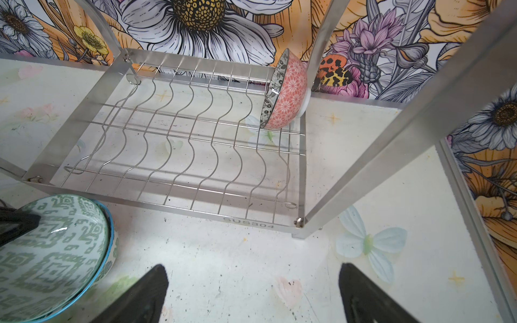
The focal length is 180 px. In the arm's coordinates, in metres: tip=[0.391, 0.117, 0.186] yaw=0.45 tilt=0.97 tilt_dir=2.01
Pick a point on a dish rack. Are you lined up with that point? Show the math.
Dish rack: pixel (182, 154)
Going straight down, the gripper lands at: (249, 276)
Offset right in the picture ~ -0.125 m
Offset up in the picture ~ 0.187 m
Picture right, in the arm's axes = (cos(yaw), sin(yaw)) = (cos(0.45), sin(0.45)) = (0.900, 0.435)
Picture up, in the arm's axes = (-sin(yaw), cos(yaw)) = (-0.435, 0.900)
Move = offset right * picture right + offset up * picture up = -0.125 * (0.900, 0.435) + 0.187 * (-0.435, 0.900) = (-0.194, 0.114) m
Goal = tip + move = (0.391, 0.117) + (-0.194, 0.114) = (0.197, 0.231) m
Length of the move = sqrt((-0.194)**2 + 0.114**2) = 0.225 m
Lined up (within 0.02 m)? 0.225 >= 0.02, so no
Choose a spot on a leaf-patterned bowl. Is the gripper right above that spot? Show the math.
Leaf-patterned bowl: pixel (51, 261)
Going straight down, the gripper lands at: (249, 276)
Offset right in the picture ~ -0.248 m
Offset up in the picture ~ 0.017 m
Picture right, in the arm's axes = (cos(yaw), sin(yaw)) = (cos(0.45), sin(0.45)) = (0.900, 0.435)
Picture up, in the arm's axes = (-sin(yaw), cos(yaw)) = (-0.435, 0.900)
Move = offset right * picture right + offset up * picture up = -0.248 * (0.900, 0.435) + 0.017 * (-0.435, 0.900) = (-0.231, -0.093) m
Goal = tip + move = (0.391, 0.117) + (-0.231, -0.093) = (0.160, 0.024) m
Length of the move = sqrt((-0.231)**2 + (-0.093)**2) = 0.249 m
Lined up (within 0.02 m)? 0.249 >= 0.02, so no
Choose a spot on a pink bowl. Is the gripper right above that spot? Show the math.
Pink bowl: pixel (288, 85)
Going straight down, the gripper lands at: (249, 276)
Offset right in the picture ~ 0.052 m
Offset up in the picture ~ 0.211 m
Picture right, in the arm's axes = (cos(yaw), sin(yaw)) = (cos(0.45), sin(0.45)) = (0.900, 0.435)
Picture up, in the arm's axes = (-sin(yaw), cos(yaw)) = (-0.435, 0.900)
Move = offset right * picture right + offset up * picture up = 0.052 * (0.900, 0.435) + 0.211 * (-0.435, 0.900) = (-0.045, 0.213) m
Goal = tip + move = (0.391, 0.117) + (-0.045, 0.213) = (0.346, 0.330) m
Length of the move = sqrt((-0.045)**2 + 0.213**2) = 0.218 m
Lined up (within 0.02 m)? 0.218 >= 0.02, so no
